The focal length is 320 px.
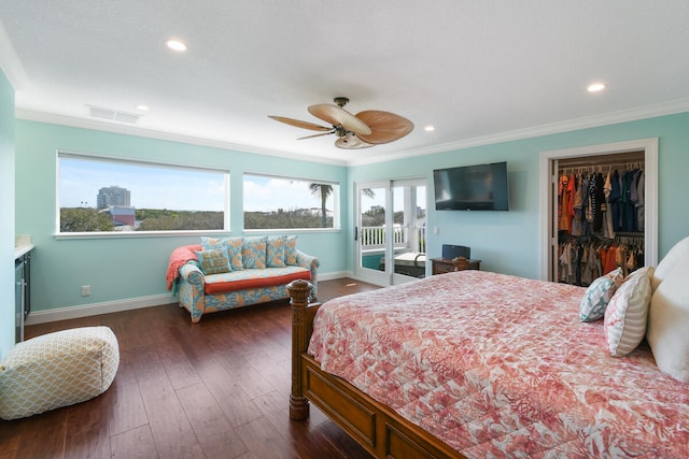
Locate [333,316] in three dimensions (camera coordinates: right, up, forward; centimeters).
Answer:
(-6, -50, 183)

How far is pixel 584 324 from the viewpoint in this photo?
1.57m

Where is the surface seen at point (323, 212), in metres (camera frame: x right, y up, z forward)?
(-0.42, 0.35, 6.45)

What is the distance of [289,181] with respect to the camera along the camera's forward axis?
19.5ft

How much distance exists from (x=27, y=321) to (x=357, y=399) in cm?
414

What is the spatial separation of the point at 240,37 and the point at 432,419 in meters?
2.33

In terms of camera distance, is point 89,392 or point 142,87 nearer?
point 89,392

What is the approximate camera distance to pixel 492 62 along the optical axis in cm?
231

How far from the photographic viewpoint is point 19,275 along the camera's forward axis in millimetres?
3064

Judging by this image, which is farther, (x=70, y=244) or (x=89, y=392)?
(x=70, y=244)

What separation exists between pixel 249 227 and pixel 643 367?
511 centimetres

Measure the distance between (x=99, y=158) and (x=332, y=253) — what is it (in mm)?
3935

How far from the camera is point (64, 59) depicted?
2.35 metres

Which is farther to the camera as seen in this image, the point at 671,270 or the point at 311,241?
the point at 311,241

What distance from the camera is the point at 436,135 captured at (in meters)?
4.39

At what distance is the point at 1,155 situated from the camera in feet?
7.20

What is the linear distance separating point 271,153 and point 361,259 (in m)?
2.61

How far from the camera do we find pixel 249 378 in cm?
252

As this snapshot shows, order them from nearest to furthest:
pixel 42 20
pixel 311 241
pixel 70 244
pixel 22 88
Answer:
pixel 42 20 → pixel 22 88 → pixel 70 244 → pixel 311 241

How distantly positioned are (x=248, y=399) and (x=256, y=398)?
2.3 inches

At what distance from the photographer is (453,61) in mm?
2301

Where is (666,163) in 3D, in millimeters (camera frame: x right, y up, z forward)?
(3168, 645, 3133)

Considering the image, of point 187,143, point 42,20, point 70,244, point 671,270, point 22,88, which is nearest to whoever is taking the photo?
point 671,270
